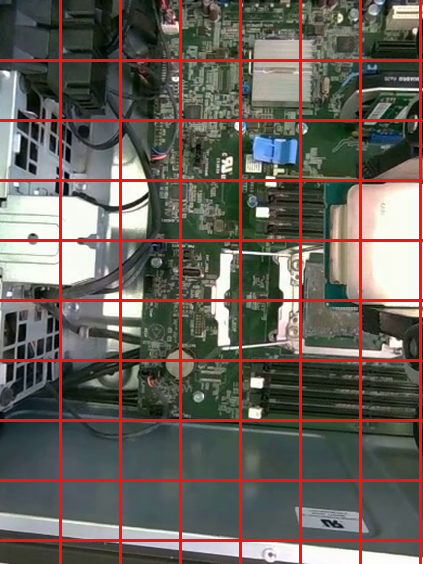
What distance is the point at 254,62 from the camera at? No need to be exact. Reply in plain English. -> Measured from the camera, the point at 254,62 is 30 cm away.
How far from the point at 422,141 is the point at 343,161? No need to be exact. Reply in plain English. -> As the crow flies, the point at 343,161 to the point at 422,141 is 21 cm.
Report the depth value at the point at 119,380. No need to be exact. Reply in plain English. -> The point at 119,380 has a depth from the camera of 33 cm.
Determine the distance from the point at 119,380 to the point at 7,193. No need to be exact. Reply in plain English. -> The Euclidean distance from the point at 119,380 to the point at 7,193 measures 16 cm.
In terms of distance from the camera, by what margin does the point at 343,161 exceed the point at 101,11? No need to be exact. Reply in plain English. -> The point at 343,161 is farther from the camera than the point at 101,11 by 6 cm.
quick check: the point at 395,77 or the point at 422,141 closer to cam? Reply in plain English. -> Weighing the point at 395,77 against the point at 422,141 for camera distance, the nearer is the point at 422,141.
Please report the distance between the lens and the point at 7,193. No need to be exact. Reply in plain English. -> The camera's distance to the point at 7,193 comes out to 24 cm.
